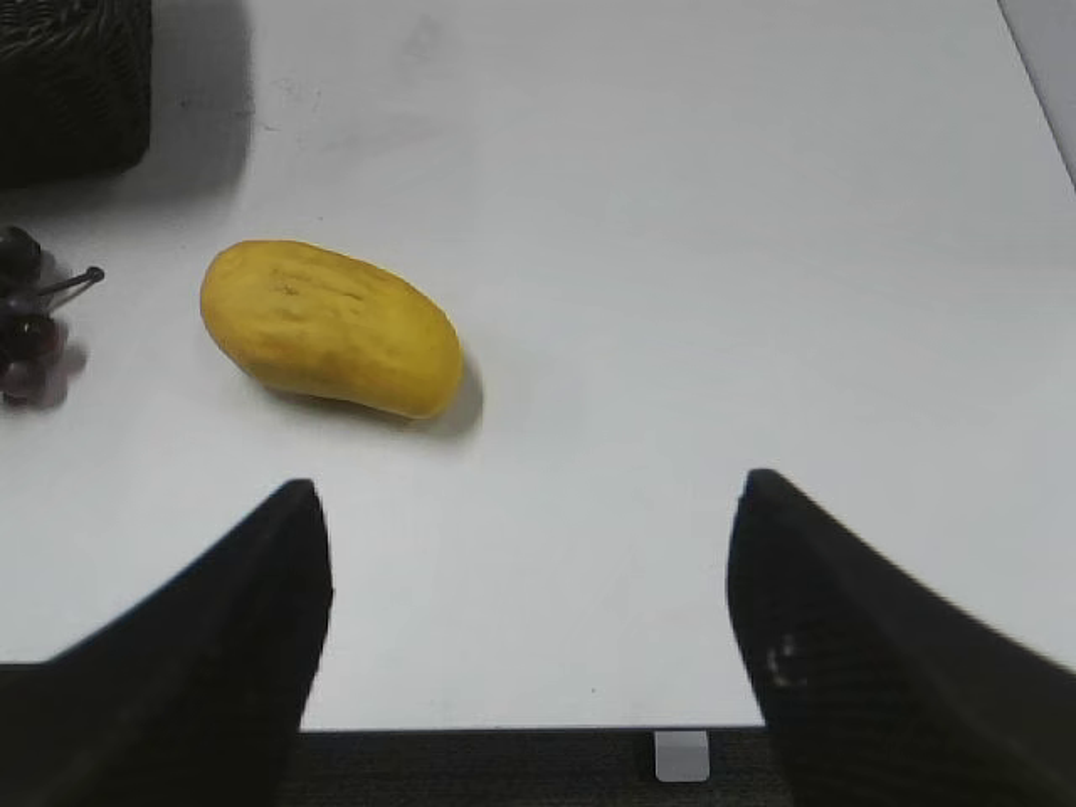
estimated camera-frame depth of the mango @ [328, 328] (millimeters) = 315
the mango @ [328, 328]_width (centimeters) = 5.8
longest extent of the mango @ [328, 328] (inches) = 4.1
